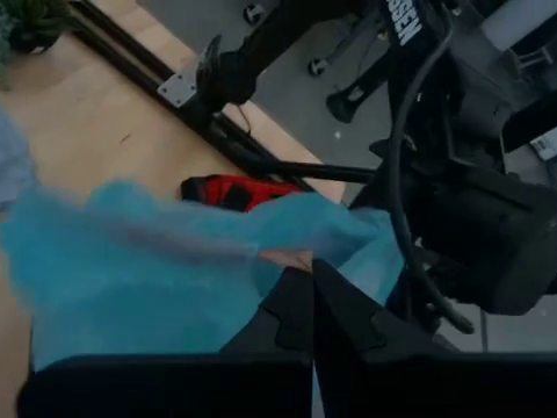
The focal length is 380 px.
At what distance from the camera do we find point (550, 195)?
184 mm

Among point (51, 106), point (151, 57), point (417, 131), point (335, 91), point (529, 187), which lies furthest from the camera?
point (335, 91)

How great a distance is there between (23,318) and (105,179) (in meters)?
0.220

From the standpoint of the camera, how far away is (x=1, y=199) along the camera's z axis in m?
0.456

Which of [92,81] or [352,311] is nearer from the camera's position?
[352,311]

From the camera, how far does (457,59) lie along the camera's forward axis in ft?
0.739

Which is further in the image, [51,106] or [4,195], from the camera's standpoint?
[51,106]

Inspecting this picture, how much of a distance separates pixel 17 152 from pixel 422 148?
50.0 centimetres

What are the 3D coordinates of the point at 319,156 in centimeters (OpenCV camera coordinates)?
(25.7, -33.0, 235.7)

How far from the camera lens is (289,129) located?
7.524 feet

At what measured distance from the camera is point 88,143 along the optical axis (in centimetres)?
57.3

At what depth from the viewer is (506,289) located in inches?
7.65

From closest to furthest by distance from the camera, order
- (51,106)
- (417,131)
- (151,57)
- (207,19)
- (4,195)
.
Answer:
(417,131)
(4,195)
(51,106)
(151,57)
(207,19)

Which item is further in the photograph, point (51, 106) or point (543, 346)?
point (543, 346)

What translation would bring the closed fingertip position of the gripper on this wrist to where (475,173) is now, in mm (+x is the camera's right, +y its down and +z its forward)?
(102, -40, 103)

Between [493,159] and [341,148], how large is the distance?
234.6 cm

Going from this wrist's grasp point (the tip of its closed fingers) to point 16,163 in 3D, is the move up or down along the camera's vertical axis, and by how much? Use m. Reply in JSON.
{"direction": "up", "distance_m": 0.079}

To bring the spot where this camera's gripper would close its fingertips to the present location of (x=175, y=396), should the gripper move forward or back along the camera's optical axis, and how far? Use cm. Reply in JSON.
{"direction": "back", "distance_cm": 7.3}

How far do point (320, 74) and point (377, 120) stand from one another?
58.7 centimetres

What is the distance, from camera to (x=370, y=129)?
9.354ft

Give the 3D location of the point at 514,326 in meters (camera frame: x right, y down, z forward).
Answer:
(1.755, 0.876, 2.759)

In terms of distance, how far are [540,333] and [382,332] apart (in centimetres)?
366.3

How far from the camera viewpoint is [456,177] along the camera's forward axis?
0.223 m

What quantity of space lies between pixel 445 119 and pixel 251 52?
1.347ft

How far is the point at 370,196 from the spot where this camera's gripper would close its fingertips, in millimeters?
164

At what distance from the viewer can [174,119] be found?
0.692 m

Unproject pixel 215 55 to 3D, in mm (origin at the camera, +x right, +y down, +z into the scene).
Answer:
(-109, -265, 648)
